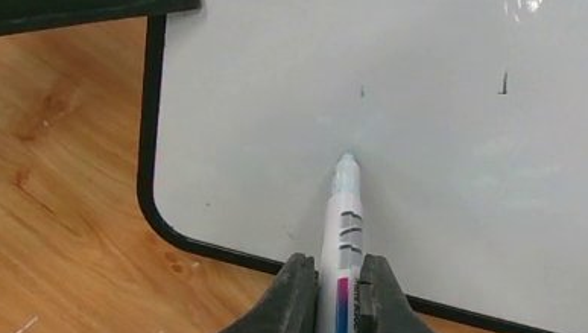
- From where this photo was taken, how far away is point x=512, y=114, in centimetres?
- 20 cm
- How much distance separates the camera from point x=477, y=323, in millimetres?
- 221 mm
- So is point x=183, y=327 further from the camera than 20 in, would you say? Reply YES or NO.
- NO
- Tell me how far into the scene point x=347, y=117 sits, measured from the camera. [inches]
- 8 in
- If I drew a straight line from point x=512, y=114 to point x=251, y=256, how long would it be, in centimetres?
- 10 cm
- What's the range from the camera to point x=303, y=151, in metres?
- 0.22 m
